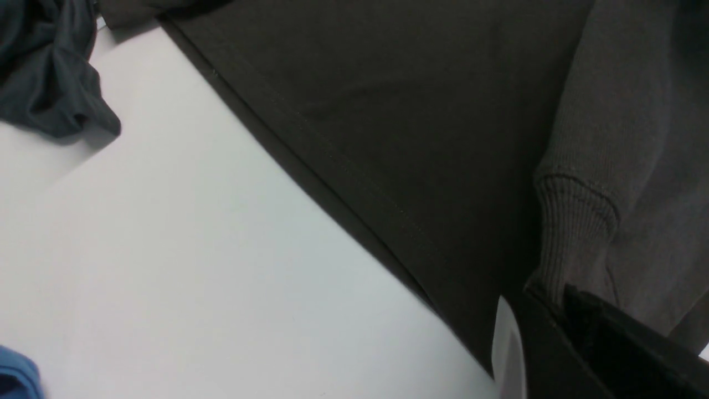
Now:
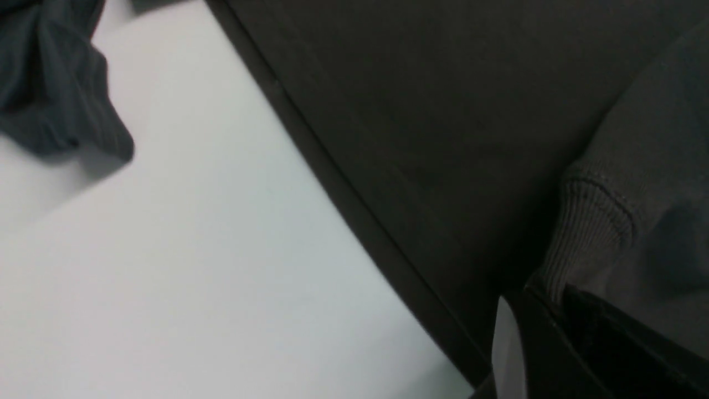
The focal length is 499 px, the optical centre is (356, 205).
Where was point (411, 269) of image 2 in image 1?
[312, 176]
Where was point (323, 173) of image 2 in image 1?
[249, 124]
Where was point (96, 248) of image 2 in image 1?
[98, 194]
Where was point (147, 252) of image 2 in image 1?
[133, 191]
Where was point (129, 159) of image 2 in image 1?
[118, 134]
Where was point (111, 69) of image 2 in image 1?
[102, 80]
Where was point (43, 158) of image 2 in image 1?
[58, 142]
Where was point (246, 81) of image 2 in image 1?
[193, 74]
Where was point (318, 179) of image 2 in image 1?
[246, 129]
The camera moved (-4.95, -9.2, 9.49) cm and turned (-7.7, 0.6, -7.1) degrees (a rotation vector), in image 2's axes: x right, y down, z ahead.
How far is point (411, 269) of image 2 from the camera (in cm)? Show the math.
In image 1: (312, 176)
Lens distortion: small
Corrected for the turn = (312, 176) rotated by (7.7, -0.6, 7.1) degrees = (314, 102)
Shift in y = 102 - 269 = -167 px
Pixels from centre = 102 - 205 = -103 px
Depth = (focal length * move down - pixels from centre * move ahead) / shift = (499 * (-9.2) - (-103) * 9.49) / (-167) = (-4590.8 - (-977.47)) / (-167) = -3613.33 / (-167) = 21.6 cm
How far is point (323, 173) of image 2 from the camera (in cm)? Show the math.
In image 1: (249, 124)
Lens distortion: small
Corrected for the turn = (249, 124) rotated by (7.7, -0.6, 7.1) degrees = (255, 39)
Shift in y = 39 - 173 = -134 px
Pixels from centre = 39 - 205 = -166 px
Depth = (focal length * move down - pixels from centre * move ahead) / shift = (499 * (-9.2) - (-166) * 9.49) / (-134) = (-4590.8 - (-1575.34)) / (-134) = -3015.46 / (-134) = 22.5 cm
